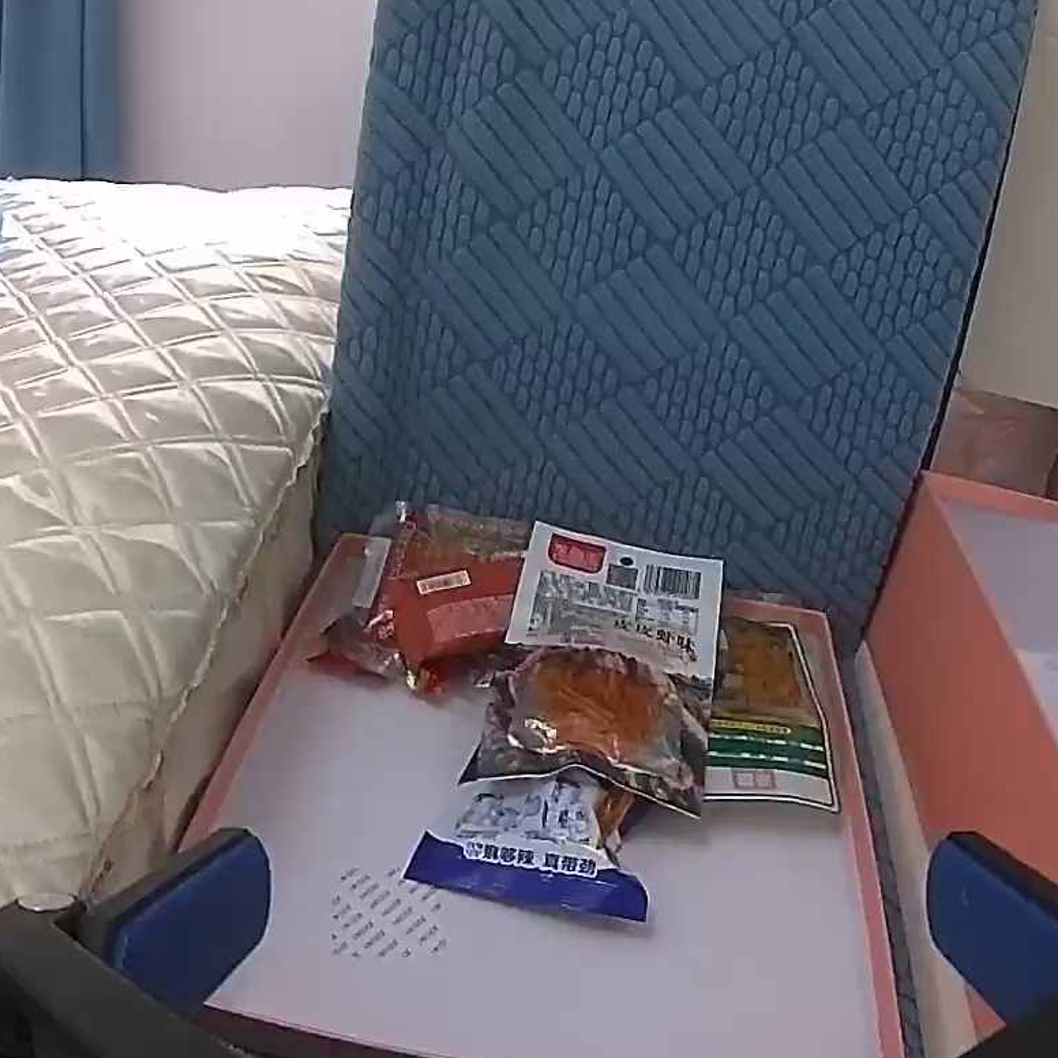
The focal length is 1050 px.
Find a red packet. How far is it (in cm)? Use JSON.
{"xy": [427, 614], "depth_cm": 58.8}
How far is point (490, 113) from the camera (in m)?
0.531
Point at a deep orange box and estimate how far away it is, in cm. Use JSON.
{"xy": [1054, 757], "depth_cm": 41.6}
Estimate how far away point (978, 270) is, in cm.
58.0
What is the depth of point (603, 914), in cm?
46.8
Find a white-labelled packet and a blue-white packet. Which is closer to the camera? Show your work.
White-labelled packet: at (618, 600), depth ≈ 60.5 cm
Blue-white packet: at (543, 845), depth ≈ 48.7 cm
Depths: 48.7 < 60.5
Answer: blue-white packet
